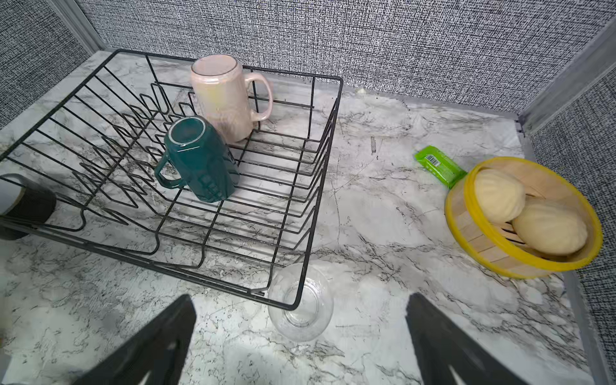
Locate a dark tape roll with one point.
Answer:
(24, 206)

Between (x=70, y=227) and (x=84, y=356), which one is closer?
(x=84, y=356)

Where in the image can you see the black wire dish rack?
(328, 140)

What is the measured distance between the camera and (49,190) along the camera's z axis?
1.306 feet

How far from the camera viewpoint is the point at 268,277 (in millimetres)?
326

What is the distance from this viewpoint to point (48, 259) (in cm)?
34.4

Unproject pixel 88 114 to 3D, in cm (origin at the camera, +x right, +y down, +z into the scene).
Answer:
(-51.3, -16.4, 52.0)

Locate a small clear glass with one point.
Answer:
[300,306]

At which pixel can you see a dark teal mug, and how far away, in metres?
[199, 160], 0.289 metres

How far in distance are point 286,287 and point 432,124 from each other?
44.4 cm

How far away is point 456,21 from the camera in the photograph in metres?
0.403

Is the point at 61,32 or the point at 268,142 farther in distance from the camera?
the point at 61,32

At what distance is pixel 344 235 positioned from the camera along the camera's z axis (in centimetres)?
35.7

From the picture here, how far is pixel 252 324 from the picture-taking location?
0.296 m

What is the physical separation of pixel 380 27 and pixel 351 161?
0.263 metres

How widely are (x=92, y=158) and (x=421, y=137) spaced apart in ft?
2.288

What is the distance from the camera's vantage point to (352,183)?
16.01 inches

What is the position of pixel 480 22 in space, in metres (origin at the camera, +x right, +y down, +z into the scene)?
(0.333, -0.283, 0.396)

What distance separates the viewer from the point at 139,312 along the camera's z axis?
0.305 meters

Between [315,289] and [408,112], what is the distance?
0.417m

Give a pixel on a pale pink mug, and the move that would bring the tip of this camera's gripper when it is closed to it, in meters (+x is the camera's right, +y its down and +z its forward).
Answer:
(223,99), offset (-0.125, -0.181, 0.253)

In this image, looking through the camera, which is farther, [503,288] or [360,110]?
[360,110]
